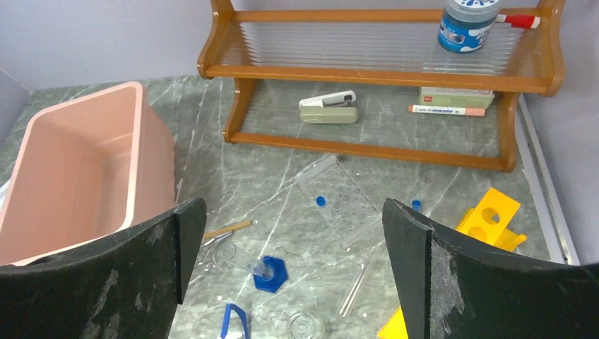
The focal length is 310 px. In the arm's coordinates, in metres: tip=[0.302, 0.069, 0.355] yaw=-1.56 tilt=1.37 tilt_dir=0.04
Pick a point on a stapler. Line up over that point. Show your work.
Stapler: pixel (327, 107)
Where the gripper would land: (341, 292)
Error right in the picture: about -0.005 m
Error up in the picture: about 0.306 m
Picture right, in the arm's axes = (cos(yaw), sin(yaw)) = (cos(-1.56), sin(-1.56)) = (0.011, -1.000)
Picture up, in the arm's axes = (-sin(yaw), cos(yaw)) = (1.000, 0.011)
Move = error right * picture right + error up * picture up = -0.005 * (0.011, -1.000) + 0.306 * (1.000, 0.011) = (0.306, 0.008) m
Goal = tip + move = (0.302, 0.069) + (0.306, 0.008) = (0.608, 0.077) m
Distance to move = sqrt(0.306^2 + 0.008^2) = 0.306 m
Lined up before moving (within 0.02 m)? 0.306 >= 0.02, so no
